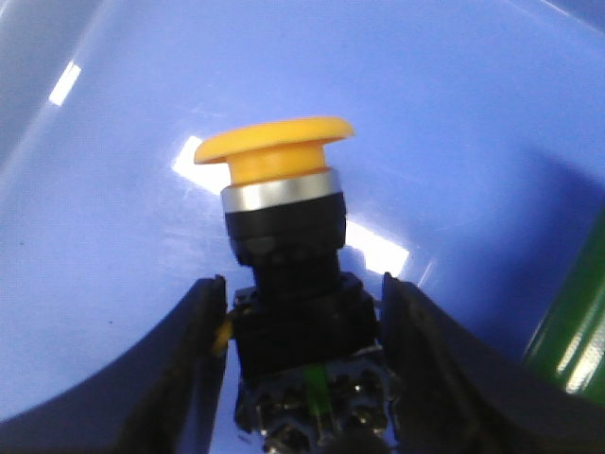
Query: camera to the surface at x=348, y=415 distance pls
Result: The depth is 4.1 in.
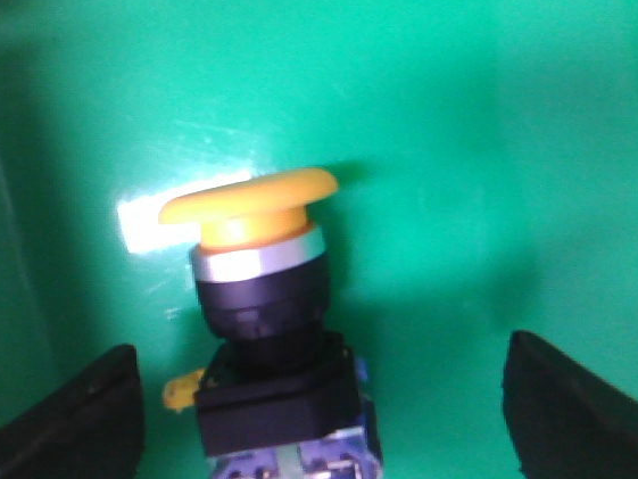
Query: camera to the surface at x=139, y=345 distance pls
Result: The depth is 5.7 in.
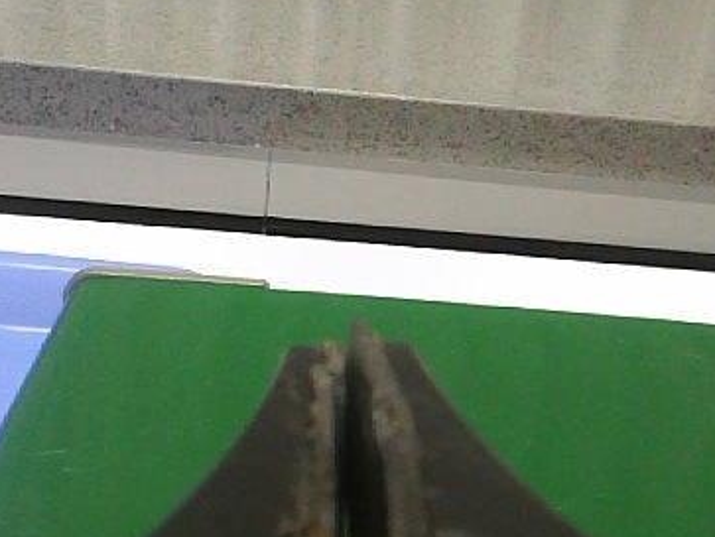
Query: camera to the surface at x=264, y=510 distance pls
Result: The depth is 3.2 in.
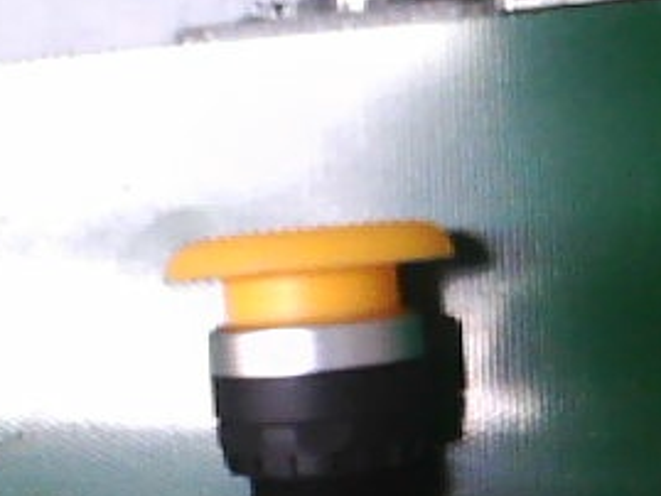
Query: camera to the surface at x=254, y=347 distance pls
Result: The depth is 6.2 in.
